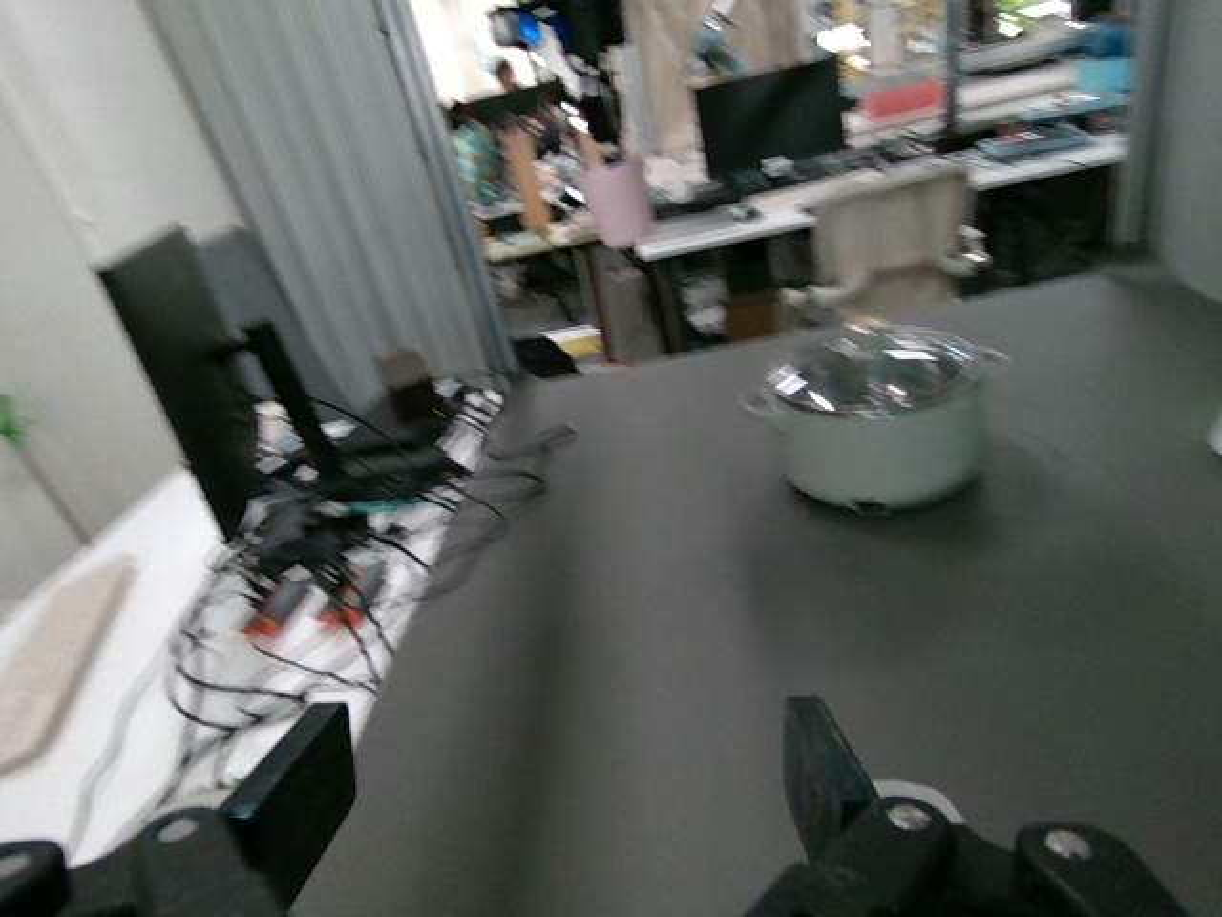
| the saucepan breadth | 266 millimetres |
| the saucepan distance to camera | 799 millimetres |
